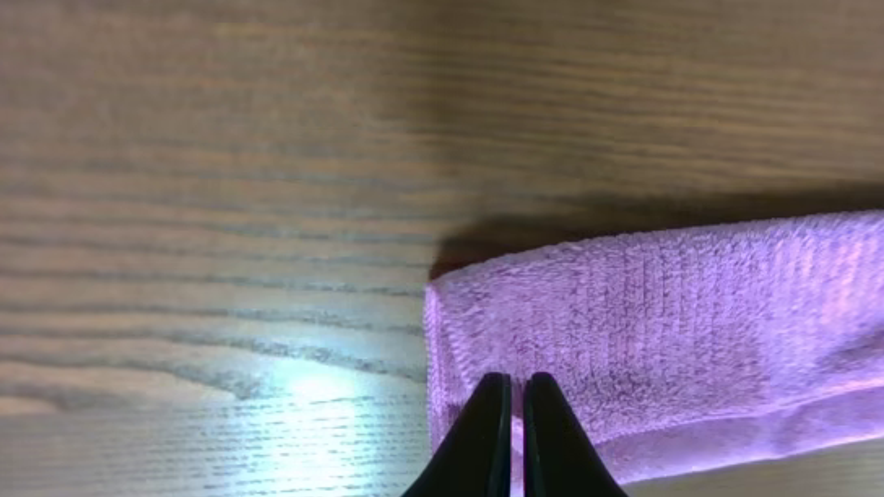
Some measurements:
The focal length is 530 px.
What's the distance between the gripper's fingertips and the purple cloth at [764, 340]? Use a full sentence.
Right now, the purple cloth is 16.7 centimeters from the gripper tips.
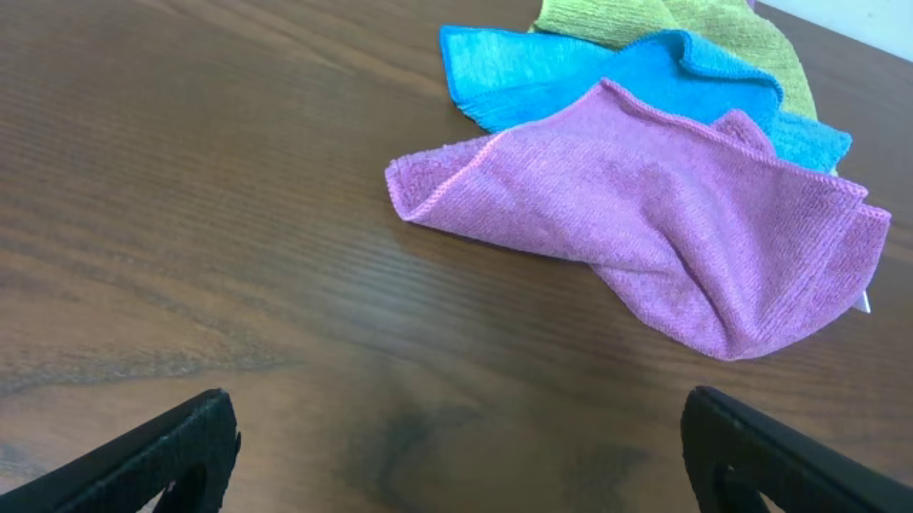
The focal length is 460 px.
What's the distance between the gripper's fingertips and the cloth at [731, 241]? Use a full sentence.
Right now, the cloth at [731, 241] is 20.3 centimeters from the gripper tips.
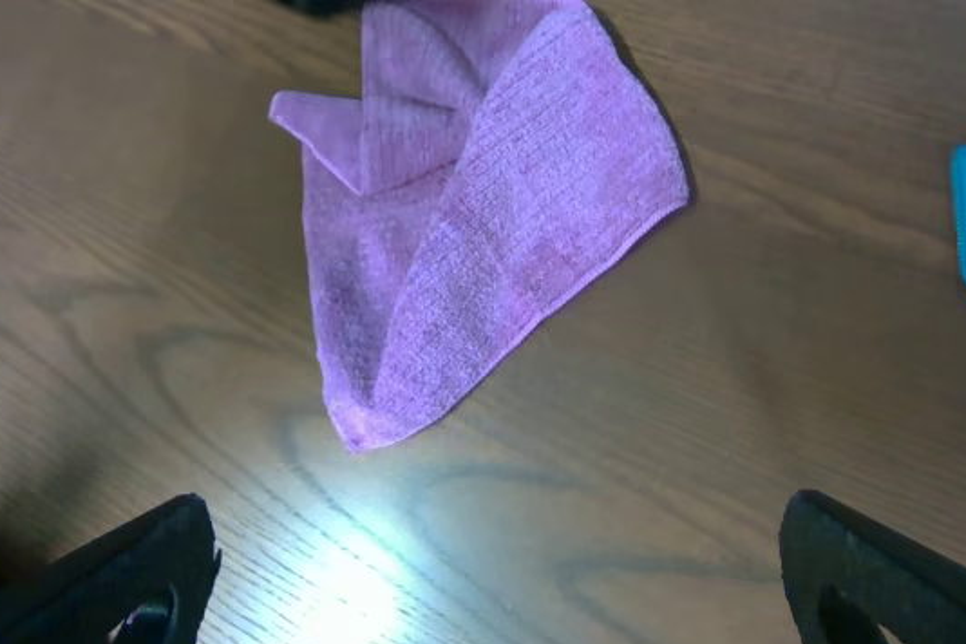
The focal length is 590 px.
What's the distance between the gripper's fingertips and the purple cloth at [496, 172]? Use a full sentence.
Right now, the purple cloth is 29.1 centimeters from the gripper tips.
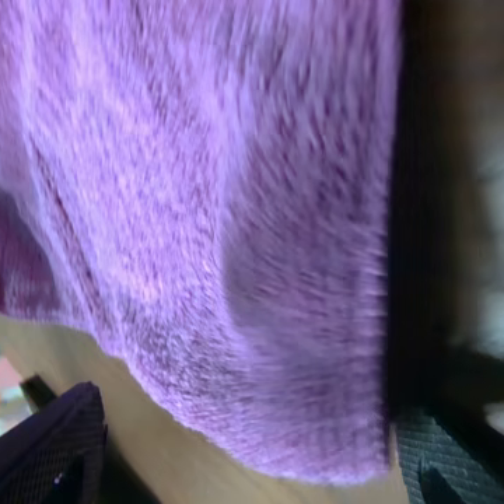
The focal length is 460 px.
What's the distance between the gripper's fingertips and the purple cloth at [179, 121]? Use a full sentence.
Right now, the purple cloth is 7.1 centimeters from the gripper tips.
